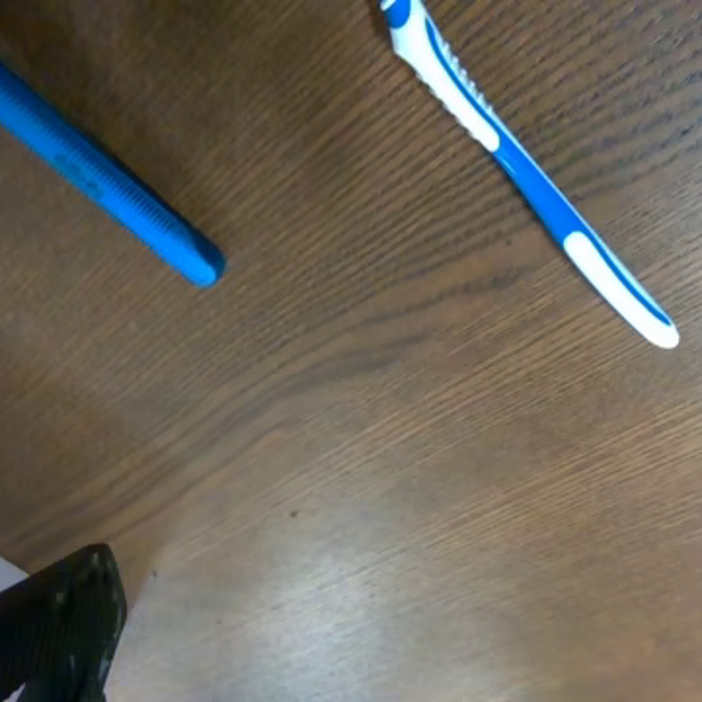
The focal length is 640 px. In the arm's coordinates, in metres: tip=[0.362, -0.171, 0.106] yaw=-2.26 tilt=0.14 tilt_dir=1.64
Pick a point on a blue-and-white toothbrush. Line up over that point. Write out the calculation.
Blue-and-white toothbrush: at (420, 45)
Where the gripper would land: (465, 276)
Offset right in the picture ≈ -0.012 m
Offset up in the picture ≈ 0.065 m
Picture right, in the arm's axes = (cos(yaw), sin(yaw)) = (cos(-2.26), sin(-2.26)) = (-0.636, -0.772)
Picture up, in the arm's axes = (-sin(yaw), cos(yaw)) = (0.772, -0.636)
Move = offset right · picture right + offset up · picture up = -0.012 · (-0.636, -0.772) + 0.065 · (0.772, -0.636) = (0.058, -0.032) m
Goal = tip + move = (0.362, -0.171) + (0.058, -0.032) = (0.420, -0.203) m
Length of the move = √(0.058² + (-0.032)²) = 0.066 m
Lined up before moving (within 0.02 m)? 0.066 ≥ 0.02, so no
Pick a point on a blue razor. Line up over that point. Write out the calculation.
Blue razor: at (47, 135)
Where the gripper would land: (465, 276)
Offset right in the picture ≈ -0.113 m
Offset up in the picture ≈ 0.043 m
Picture right, in the arm's axes = (cos(yaw), sin(yaw)) = (cos(-2.26), sin(-2.26)) = (-0.636, -0.772)
Picture up, in the arm's axes = (-sin(yaw), cos(yaw)) = (0.772, -0.636)
Move = offset right · picture right + offset up · picture up = -0.113 · (-0.636, -0.772) + 0.043 · (0.772, -0.636) = (0.105, 0.060) m
Goal = tip + move = (0.362, -0.171) + (0.105, 0.060) = (0.467, -0.111) m
Length of the move = √(0.105² + 0.060²) = 0.121 m
Lined up before moving (within 0.02 m)? 0.121 ≥ 0.02, so no
